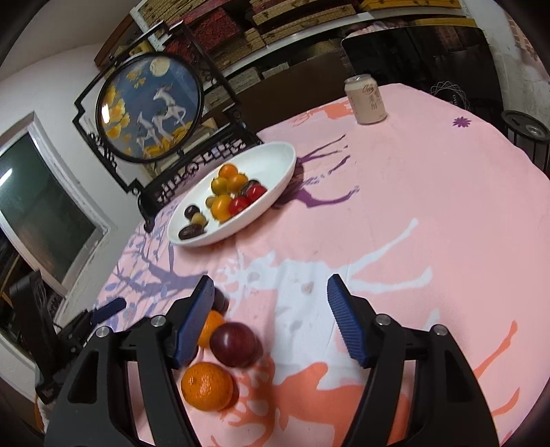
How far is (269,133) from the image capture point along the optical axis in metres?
0.56

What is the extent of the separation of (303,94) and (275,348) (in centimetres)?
116.5

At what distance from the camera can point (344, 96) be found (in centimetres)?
92.6

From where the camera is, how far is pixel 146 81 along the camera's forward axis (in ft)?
1.21

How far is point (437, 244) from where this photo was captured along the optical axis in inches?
5.28

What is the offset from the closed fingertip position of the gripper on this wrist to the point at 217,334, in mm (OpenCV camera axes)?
(-44, 49, 16)

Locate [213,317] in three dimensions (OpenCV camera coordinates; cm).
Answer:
(-5.3, 8.3, 17.3)

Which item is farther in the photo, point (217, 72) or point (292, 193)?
point (217, 72)

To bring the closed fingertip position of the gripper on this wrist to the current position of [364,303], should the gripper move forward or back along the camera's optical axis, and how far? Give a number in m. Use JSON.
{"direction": "back", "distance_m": 0.039}

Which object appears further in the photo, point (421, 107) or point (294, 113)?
point (294, 113)

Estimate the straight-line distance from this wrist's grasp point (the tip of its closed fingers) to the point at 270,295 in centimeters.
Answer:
6.9

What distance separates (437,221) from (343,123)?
313mm

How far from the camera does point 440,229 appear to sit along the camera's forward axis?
0.460 ft

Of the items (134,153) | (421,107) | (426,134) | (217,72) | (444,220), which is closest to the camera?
(444,220)

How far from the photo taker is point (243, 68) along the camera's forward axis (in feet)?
3.19

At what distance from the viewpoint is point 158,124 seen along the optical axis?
17.38 inches

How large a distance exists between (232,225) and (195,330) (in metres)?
0.17

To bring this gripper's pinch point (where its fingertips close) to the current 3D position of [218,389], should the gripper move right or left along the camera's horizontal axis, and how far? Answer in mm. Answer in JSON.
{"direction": "left", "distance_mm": 40}

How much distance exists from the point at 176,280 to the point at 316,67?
3.709ft

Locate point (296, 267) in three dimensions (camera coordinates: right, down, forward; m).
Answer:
(0.023, 0.041, 0.199)

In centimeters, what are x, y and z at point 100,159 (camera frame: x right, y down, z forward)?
(-48.3, -18.4, 42.8)

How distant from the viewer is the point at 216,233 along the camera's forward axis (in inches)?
9.81

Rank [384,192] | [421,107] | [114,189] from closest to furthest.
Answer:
[384,192] → [421,107] → [114,189]

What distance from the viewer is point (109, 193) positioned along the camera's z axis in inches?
44.10

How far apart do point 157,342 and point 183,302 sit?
3.0 cm

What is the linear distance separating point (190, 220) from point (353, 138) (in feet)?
1.06

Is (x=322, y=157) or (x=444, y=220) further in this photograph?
(x=322, y=157)
